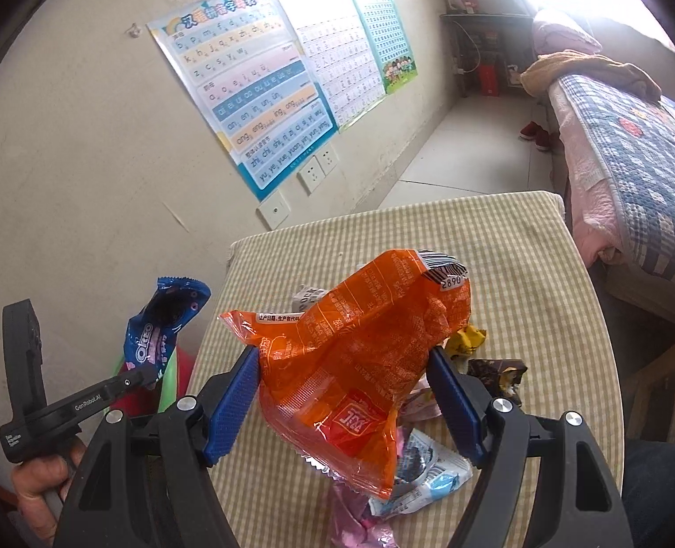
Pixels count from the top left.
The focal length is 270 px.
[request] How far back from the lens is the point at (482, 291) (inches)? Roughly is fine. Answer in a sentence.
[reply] The range from the camera to the point at (482, 291) is 11 inches.
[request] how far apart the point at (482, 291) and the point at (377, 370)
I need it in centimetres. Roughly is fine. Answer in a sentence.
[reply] The Euclidean distance from the point at (482, 291) to the point at (377, 370) measures 22 centimetres.
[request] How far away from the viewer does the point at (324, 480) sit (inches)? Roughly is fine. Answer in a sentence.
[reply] Looking through the camera, the point at (324, 480) is about 8 inches away.
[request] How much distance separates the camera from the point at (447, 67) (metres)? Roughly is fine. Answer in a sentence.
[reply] The point at (447, 67) appears at a camera distance of 1.41 metres.
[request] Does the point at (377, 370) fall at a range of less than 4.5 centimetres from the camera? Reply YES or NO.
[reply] NO
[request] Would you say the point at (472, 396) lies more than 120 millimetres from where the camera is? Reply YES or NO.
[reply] NO
